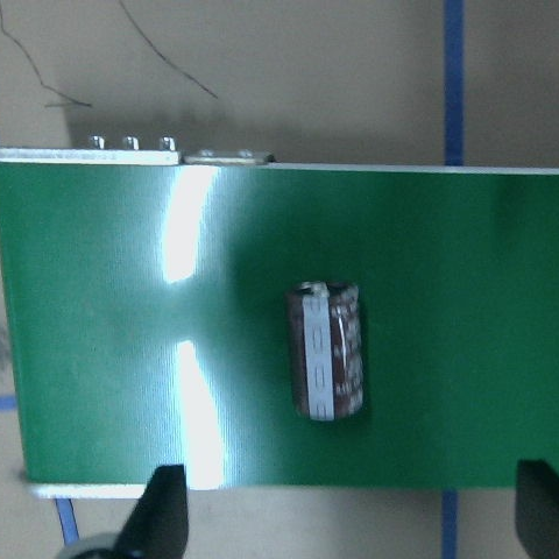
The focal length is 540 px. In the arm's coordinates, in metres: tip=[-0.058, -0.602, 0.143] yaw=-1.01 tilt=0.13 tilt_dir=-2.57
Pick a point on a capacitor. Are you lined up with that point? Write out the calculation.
Capacitor: pixel (323, 309)
Going straight down, the gripper lands at: (333, 380)
Error right in the image ~ -0.004 m
Error up in the image ~ 0.032 m
Image right, in the arm's axes = (cos(yaw), sin(yaw)) = (cos(-1.01), sin(-1.01)) = (0.532, -0.847)
Image up, in the arm's axes = (-sin(yaw), cos(yaw)) = (0.847, 0.532)
Move = error right * image right + error up * image up = -0.004 * (0.532, -0.847) + 0.032 * (0.847, 0.532) = (0.025, 0.020) m
Goal = tip + move = (-0.058, -0.602) + (0.025, 0.020) = (-0.033, -0.582) m
Length of the move = sqrt(0.025**2 + 0.020**2) = 0.032 m
Lined up (within 0.02 m)? 0.032 >= 0.02, so no
